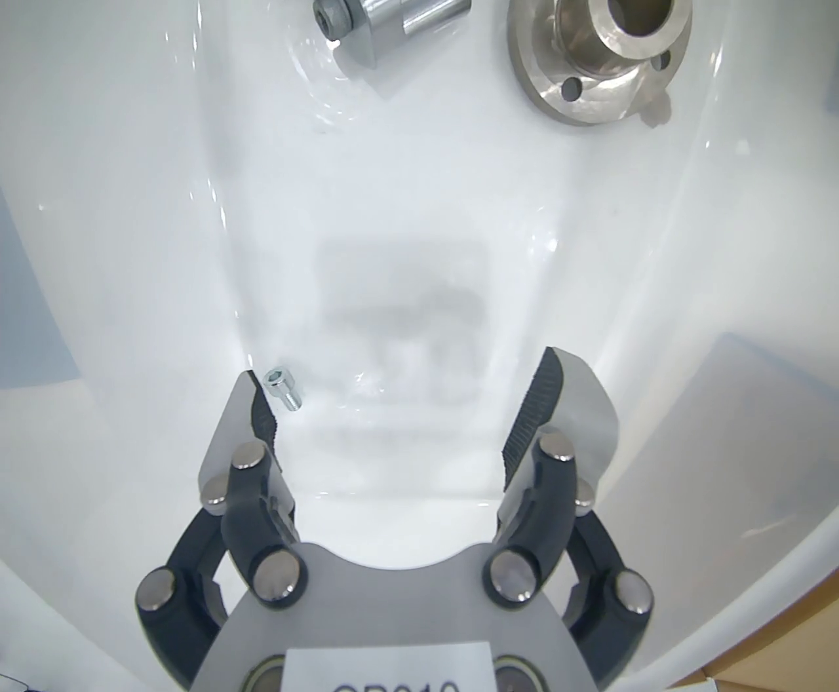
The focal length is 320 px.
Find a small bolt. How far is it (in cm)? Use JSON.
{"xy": [282, 389], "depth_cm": 15.0}
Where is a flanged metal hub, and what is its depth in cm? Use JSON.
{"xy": [601, 60], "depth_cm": 8.2}
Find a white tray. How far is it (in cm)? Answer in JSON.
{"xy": [687, 274], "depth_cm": 13.3}
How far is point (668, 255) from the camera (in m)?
0.127
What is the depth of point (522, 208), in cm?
11.9
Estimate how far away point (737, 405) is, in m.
0.133
